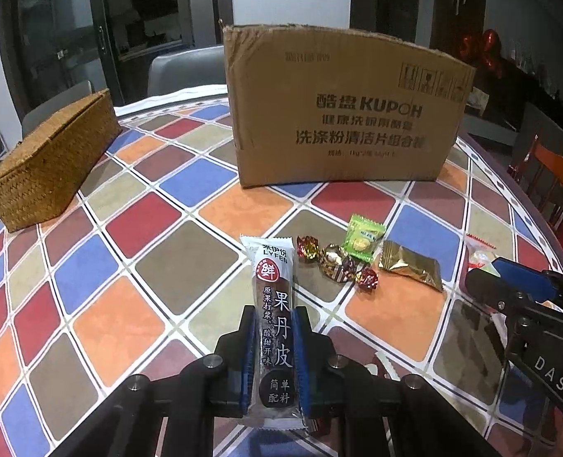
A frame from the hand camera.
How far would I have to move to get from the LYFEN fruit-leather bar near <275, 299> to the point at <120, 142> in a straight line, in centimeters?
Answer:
40.1 centimeters
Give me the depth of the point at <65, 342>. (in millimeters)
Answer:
129 millimeters
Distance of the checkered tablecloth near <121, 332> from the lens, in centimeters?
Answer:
14.1 centimeters
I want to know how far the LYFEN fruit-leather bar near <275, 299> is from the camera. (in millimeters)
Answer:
110 millimeters
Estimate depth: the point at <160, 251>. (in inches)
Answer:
7.5 inches
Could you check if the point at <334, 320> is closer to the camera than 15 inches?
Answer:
Yes
